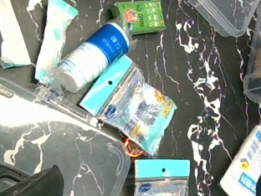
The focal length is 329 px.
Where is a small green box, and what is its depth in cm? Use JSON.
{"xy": [140, 16], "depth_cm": 36.0}
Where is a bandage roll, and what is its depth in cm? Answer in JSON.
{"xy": [90, 57], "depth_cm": 31.1}
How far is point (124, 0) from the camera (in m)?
0.377
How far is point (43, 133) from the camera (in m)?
0.319
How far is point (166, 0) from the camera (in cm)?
40.8
